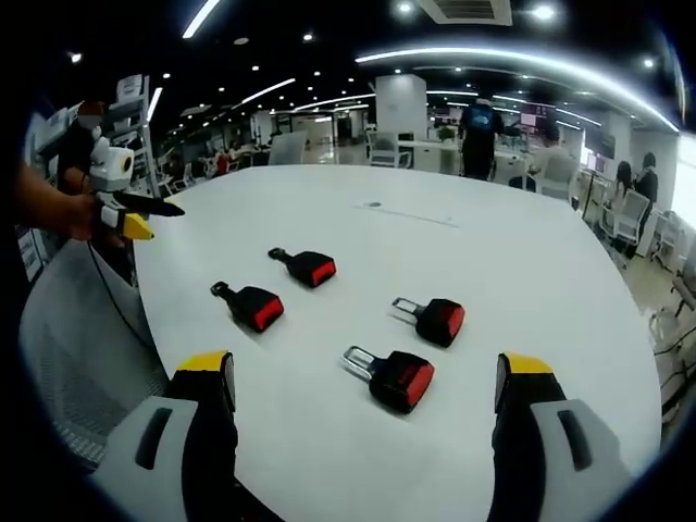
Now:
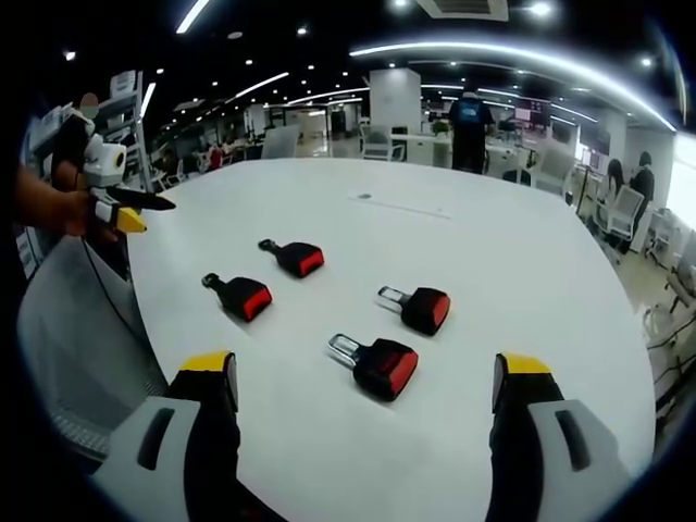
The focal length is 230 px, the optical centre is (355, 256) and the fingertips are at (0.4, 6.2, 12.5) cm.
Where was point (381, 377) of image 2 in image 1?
[398, 390]
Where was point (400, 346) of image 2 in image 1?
[416, 358]
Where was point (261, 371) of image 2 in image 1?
[273, 382]
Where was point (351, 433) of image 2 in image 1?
[367, 445]
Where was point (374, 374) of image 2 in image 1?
[391, 387]
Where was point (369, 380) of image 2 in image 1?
[385, 393]
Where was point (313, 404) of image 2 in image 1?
[328, 416]
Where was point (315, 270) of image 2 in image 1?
[327, 280]
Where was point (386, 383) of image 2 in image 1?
[403, 396]
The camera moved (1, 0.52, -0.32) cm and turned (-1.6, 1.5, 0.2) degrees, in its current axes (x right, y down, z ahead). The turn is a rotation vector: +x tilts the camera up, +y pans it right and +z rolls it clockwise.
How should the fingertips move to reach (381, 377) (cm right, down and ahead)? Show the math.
Same point in image 1: (398, 390)
Lens distortion: too large to triangulate
Estimated depth ≈ 17.6 cm
Right of the camera ≈ 2.2 cm
Down from the camera ≈ 10.4 cm
Offset = (right, down, depth) - fingertips = (2.2, 10.4, 17.6) - (0.4, 6.2, 12.5) = (1.8, 4.2, 5.1) cm
Would closing now pinch that exact spot? no
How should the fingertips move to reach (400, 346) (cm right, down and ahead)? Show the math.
Same point in image 1: (416, 358)
Lens distortion: small
Corrected for the turn = (416, 358) rotated by (1.6, -1.5, -0.2) degrees = (409, 350)
Parallax in x = 409 - 400 = 9 px, too small to triangulate
Estimated depth ≈ 20.1 cm
Right of the camera ≈ 4.2 cm
Down from the camera ≈ 8.4 cm
Offset = (right, down, depth) - fingertips = (4.2, 8.4, 20.1) - (0.4, 6.2, 12.5) = (3.8, 2.2, 7.6) cm
Would closing now pinch that exact spot? no
